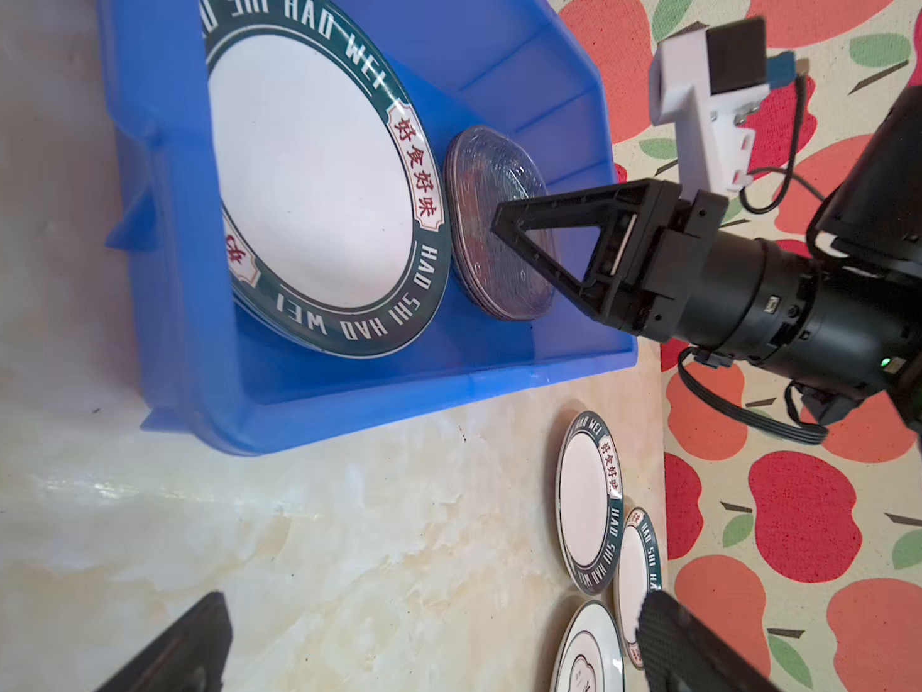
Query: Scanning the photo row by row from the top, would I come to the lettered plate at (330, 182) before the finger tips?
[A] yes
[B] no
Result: [A] yes
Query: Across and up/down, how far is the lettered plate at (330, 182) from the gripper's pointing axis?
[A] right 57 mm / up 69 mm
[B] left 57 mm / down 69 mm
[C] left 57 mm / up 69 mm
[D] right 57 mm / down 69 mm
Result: [C] left 57 mm / up 69 mm
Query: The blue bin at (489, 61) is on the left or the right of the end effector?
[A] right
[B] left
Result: [A] right
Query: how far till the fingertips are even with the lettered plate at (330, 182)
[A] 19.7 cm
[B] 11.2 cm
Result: [A] 19.7 cm
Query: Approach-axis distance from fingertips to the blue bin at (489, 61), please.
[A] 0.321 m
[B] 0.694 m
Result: [A] 0.321 m
